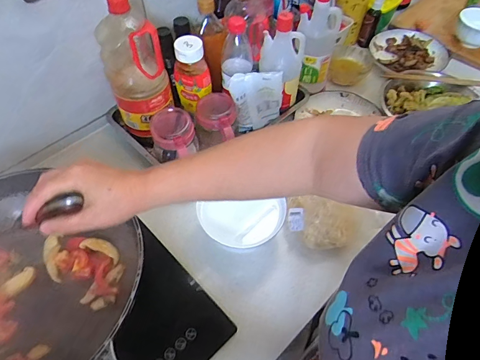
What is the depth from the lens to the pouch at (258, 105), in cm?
69.6
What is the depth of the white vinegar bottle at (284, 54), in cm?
71.4
